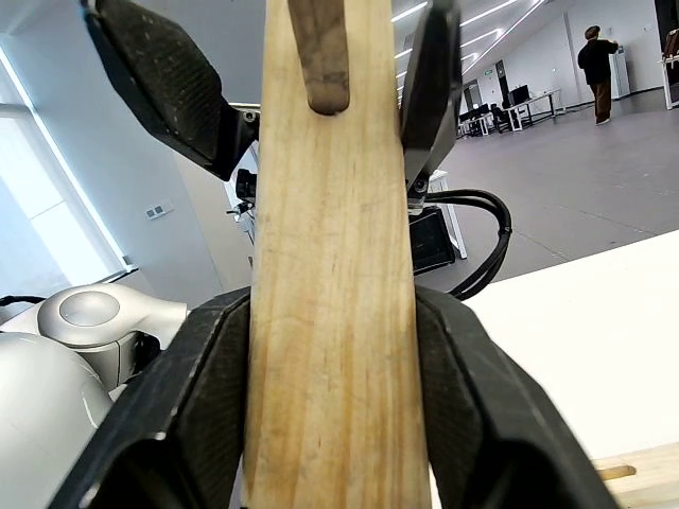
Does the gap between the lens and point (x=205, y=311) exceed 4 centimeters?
Yes
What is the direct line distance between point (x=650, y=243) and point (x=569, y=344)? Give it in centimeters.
About 31.8 centimeters.
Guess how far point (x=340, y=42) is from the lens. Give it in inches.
Close to 3.3 inches.
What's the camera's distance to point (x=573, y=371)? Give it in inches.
Looks like 15.6 inches.
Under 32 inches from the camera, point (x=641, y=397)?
Yes
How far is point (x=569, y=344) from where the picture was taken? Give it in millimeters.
Approximately 439 millimeters.
